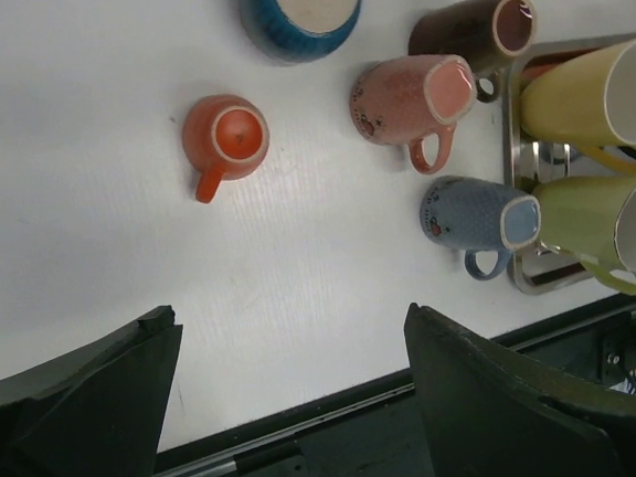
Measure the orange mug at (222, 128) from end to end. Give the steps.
True size ≈ 5.9 cm
Opposite edges: (214, 95), (236, 178)
Apparent size = √((236 - 214)² + (178 - 95)²) = 86 px
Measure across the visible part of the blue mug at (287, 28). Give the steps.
True size ≈ 7.9 cm
Opposite edges: (244, 28), (352, 28)
Apparent size = 352 - 244 = 108 px
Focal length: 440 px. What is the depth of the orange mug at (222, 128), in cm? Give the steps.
Distance from the camera = focal length · true size / apparent size = 440 · 5.9 / 86 = 30.2 cm
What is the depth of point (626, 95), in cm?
37.1
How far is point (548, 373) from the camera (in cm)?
8.5
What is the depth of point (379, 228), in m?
0.405
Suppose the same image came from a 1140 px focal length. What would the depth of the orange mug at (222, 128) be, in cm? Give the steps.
Distance from the camera = focal length · true size / apparent size = 1140 · 5.9 / 86 = 78.2 cm
